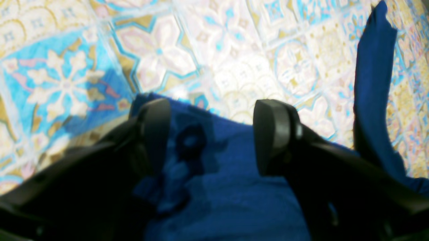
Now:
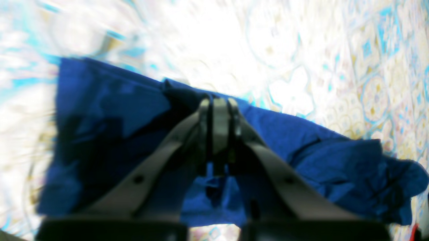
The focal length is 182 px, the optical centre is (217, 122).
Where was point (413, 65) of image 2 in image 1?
[417, 89]
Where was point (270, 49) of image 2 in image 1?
[294, 82]
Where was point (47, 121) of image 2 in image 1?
hidden
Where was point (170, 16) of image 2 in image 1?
[217, 60]
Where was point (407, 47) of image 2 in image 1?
[408, 75]
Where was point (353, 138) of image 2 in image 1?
hidden
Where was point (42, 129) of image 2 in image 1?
hidden
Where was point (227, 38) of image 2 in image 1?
[260, 74]
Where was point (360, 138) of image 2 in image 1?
hidden
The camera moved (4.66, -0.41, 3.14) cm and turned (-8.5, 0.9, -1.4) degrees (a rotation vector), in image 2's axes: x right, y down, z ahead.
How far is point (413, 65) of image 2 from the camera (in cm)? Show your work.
Match in image 1: (417, 89)
Lens distortion: too large to triangulate
Depth ~ 37.3 cm
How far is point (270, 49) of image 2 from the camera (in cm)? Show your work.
Match in image 1: (294, 82)
Lens distortion: small
Without the rotation = (294, 82) rotated by (8.5, -0.9, 1.4) degrees = (295, 55)
Disparity in x = 295 - 270 = 25 px
Pixels from centre = 295 - 217 = 78 px
Depth = (focal length * move right - pixels from centre * move ahead) / disparity = (182 * 4.66 - 78 * 3.14) / 25 = (848.12 - 244.92) / 25 = 603.2 / 25 = 24.1 cm
